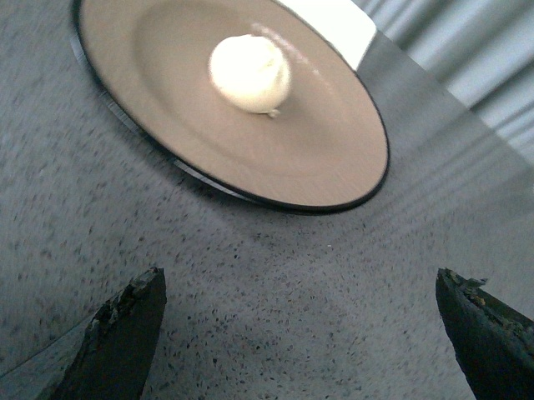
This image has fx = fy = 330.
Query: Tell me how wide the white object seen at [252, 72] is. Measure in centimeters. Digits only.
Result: 5.3
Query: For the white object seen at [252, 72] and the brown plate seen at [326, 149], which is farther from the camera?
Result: brown plate
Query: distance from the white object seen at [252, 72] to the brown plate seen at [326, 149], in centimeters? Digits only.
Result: 7.8
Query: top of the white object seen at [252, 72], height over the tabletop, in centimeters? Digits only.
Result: 6.2
